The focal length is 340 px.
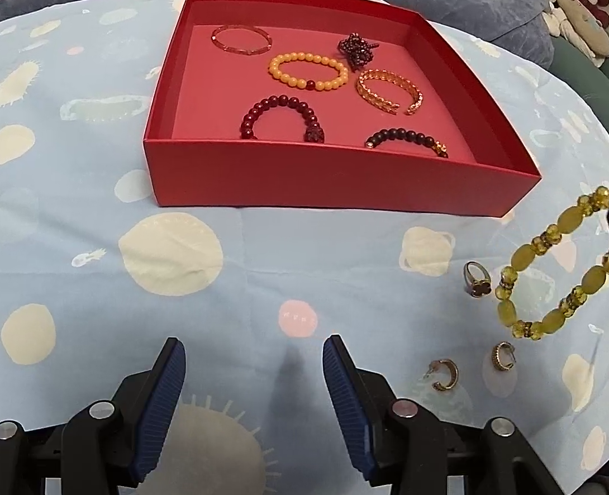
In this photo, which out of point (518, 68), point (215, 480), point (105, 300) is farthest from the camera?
point (518, 68)

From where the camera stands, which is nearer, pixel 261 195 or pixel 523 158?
pixel 261 195

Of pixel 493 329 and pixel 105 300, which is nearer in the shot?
pixel 105 300

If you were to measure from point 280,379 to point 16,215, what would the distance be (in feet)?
0.593

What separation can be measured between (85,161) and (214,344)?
5.67 inches

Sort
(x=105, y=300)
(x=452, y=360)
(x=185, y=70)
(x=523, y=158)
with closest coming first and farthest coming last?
(x=105, y=300)
(x=452, y=360)
(x=523, y=158)
(x=185, y=70)

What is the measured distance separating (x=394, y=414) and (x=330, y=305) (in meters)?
0.095

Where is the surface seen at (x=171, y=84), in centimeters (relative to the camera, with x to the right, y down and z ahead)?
(-8.2, -10.6, 19.3)

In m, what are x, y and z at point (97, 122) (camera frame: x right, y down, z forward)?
(-0.143, -0.090, 0.199)

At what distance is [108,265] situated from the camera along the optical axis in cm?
15.5

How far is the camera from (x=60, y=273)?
0.478 feet

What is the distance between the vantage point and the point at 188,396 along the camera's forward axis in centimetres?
13.4

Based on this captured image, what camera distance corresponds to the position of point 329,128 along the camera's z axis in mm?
235

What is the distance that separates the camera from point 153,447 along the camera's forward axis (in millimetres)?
72

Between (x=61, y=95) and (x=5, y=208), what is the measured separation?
11.5 centimetres

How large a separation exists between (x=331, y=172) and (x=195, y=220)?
0.249ft

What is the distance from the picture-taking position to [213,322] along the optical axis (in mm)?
154

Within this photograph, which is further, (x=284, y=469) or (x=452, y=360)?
(x=452, y=360)

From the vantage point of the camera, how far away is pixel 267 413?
139 millimetres

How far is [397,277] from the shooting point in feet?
0.612

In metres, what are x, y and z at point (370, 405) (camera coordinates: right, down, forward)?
(0.018, 0.041, 0.082)

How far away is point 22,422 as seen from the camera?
0.105 m

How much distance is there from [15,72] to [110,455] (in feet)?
1.195
